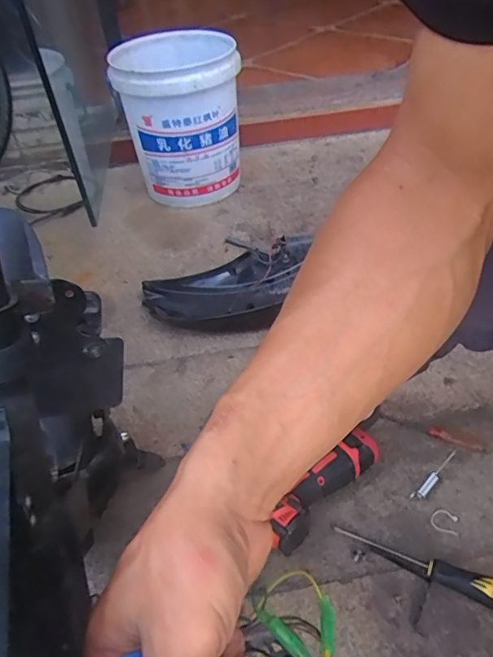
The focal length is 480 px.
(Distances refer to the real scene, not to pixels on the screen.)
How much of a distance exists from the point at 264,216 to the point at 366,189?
903 millimetres

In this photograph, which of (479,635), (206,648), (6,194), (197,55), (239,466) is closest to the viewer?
(206,648)

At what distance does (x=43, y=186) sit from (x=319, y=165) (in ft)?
2.42

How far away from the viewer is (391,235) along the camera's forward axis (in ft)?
0.82

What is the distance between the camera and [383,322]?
0.815ft

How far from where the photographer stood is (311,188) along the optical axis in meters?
1.21

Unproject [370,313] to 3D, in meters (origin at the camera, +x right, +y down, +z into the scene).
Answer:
(0.064, -0.008, 0.247)

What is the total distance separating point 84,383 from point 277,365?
0.20 metres

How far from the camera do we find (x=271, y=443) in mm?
234

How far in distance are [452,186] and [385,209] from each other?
3.6 centimetres

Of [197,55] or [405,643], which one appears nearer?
[405,643]

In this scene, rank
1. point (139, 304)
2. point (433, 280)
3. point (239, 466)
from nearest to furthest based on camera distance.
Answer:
1. point (239, 466)
2. point (433, 280)
3. point (139, 304)

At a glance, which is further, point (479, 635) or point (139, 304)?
point (139, 304)

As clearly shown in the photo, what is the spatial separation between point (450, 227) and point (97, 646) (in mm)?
258

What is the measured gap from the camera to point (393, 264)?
0.25m

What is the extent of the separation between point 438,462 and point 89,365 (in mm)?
514

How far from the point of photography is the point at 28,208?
119.1cm

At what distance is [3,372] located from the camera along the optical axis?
0.836 ft

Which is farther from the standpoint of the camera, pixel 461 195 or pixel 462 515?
pixel 462 515

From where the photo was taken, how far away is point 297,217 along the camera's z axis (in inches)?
44.71

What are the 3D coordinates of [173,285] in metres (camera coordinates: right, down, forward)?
(-0.143, -0.085, 0.952)

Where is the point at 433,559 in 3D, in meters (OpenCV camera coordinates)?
(0.228, 0.281, 0.592)

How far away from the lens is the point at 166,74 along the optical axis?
963mm
